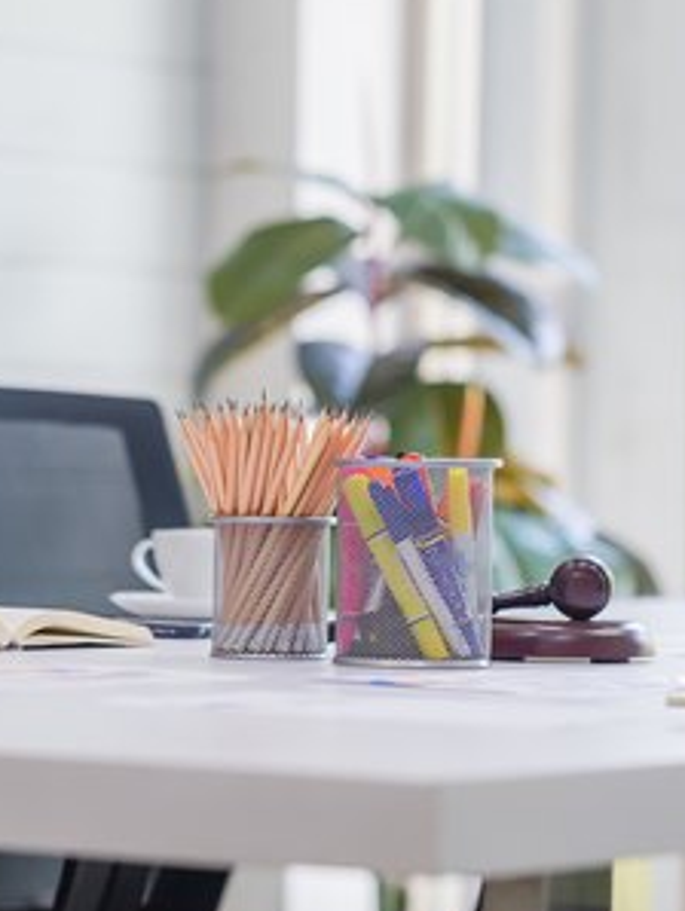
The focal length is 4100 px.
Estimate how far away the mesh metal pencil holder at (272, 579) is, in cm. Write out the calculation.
Edges: (272, 516), (272, 658)
Real size ≈ 9.5 cm
Size in pixels = 658 - 516 = 142 px
Distance = focal length × real size / size in pixels = 4100 × 9.5 / 142 = 274.3 cm
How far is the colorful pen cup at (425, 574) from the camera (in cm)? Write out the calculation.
Edges: (414, 458), (414, 663)
Real size ≈ 13.2 cm
Size in pixels = 663 - 458 = 205 px
Distance = focal length × real size / size in pixels = 4100 × 13.2 / 205 = 264.0 cm
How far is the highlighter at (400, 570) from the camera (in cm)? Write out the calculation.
Edges: (350, 476), (438, 661)
Real size ≈ 13.1 cm
Size in pixels = √((438 - 350)² + (661 - 476)²) = 205 px
Distance = focal length × real size / size in pixels = 4100 × 13.1 / 205 = 262.0 cm
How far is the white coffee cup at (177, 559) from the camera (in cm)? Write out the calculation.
Edges: (131, 563), (214, 563)
Real size ≈ 6.5 cm
Size in pixels = 214 - 131 = 83 px
Distance = focal length × real size / size in pixels = 4100 × 6.5 / 83 = 321.1 cm
